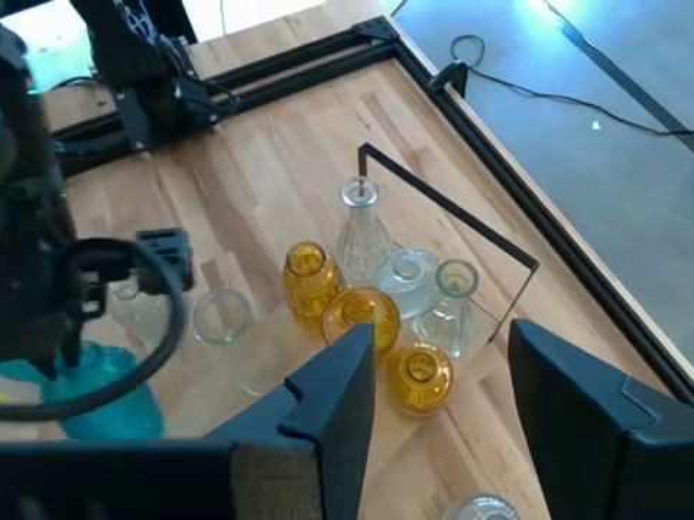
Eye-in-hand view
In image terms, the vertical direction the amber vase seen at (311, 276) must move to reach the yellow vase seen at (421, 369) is down.
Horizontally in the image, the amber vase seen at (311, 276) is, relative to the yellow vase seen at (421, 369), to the left.
